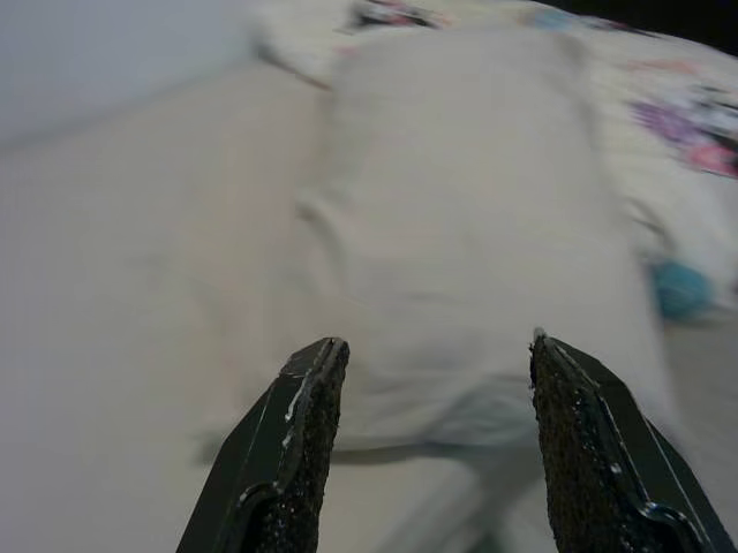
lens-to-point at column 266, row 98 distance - 871 mm
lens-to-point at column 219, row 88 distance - 901 mm
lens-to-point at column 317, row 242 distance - 462 mm
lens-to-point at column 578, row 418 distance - 83 mm
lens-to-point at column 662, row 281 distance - 576 mm
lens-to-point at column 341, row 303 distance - 419 mm
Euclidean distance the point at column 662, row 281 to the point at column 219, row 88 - 805 mm
